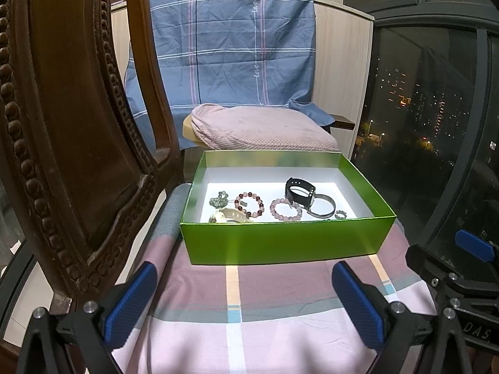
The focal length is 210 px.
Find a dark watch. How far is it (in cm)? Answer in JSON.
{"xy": [292, 196], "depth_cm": 36.0}
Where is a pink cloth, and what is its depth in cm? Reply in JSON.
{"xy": [243, 126], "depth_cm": 48.2}
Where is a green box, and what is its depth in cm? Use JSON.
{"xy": [250, 243], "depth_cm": 24.0}
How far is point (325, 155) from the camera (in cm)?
39.1
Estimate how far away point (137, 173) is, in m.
0.24
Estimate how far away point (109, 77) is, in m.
0.16
